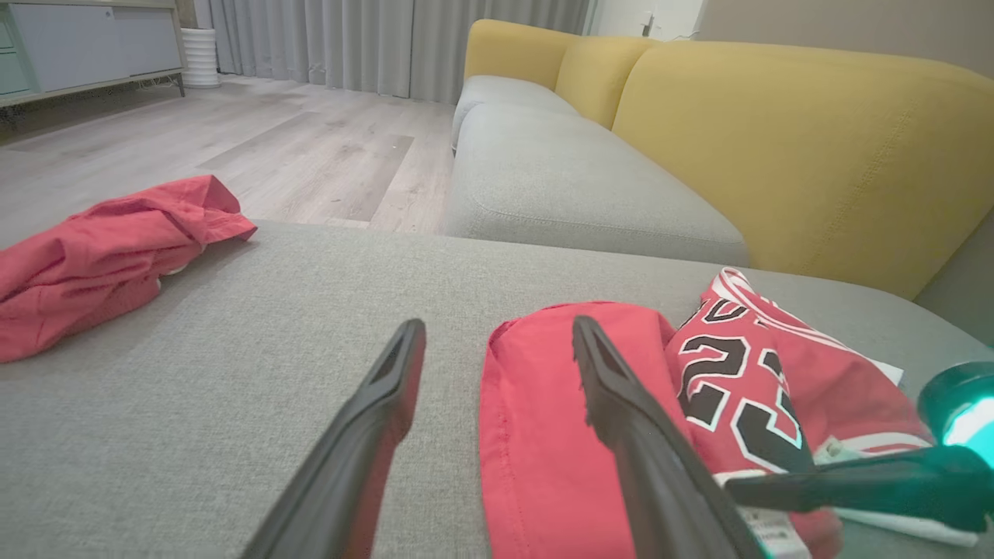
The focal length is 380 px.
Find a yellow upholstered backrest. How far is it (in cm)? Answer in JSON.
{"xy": [829, 142], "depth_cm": 62.3}
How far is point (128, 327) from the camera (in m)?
0.253
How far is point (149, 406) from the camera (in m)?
0.207
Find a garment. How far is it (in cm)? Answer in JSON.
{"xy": [81, 272], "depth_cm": 21.8}
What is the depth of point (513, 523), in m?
0.173
